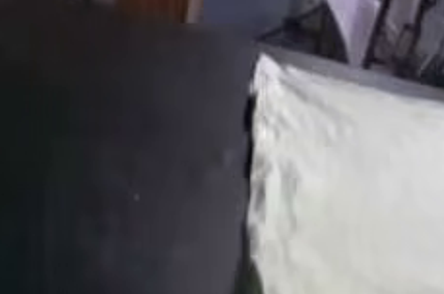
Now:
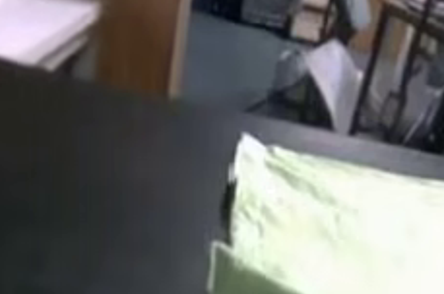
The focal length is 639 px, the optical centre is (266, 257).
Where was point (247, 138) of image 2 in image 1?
[264, 58]
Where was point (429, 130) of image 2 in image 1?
[442, 64]
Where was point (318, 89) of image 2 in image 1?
[334, 18]
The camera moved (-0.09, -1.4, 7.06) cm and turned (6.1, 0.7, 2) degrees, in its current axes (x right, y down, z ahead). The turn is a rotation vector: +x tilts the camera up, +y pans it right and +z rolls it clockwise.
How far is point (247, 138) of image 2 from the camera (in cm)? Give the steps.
Match in image 1: (264, 58)
Lens distortion: small
Without the rotation = (264, 58) rotated by (-6.1, -0.7, -2) degrees = (251, 131)
Shift in y = 131 - 138 = -7 px, too small to triangulate
Estimated depth ≈ 49.7 cm
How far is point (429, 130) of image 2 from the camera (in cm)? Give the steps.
Match in image 1: (442, 64)
Lens distortion: small
Without the rotation = (442, 64) rotated by (-6.1, -0.7, -2) degrees = (424, 131)
Shift in x = 424 - 429 = -5 px, too small to triangulate
Estimated depth ≈ 227.1 cm
